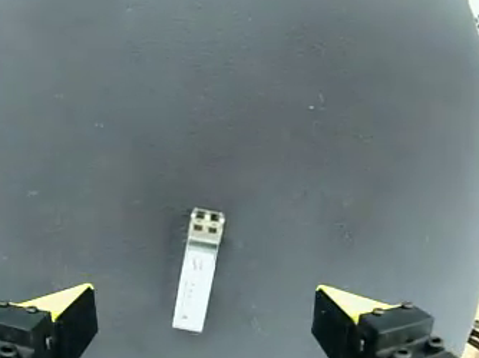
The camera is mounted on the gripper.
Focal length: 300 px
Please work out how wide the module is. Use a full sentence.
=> The estimated width of the module is 14 millimetres.
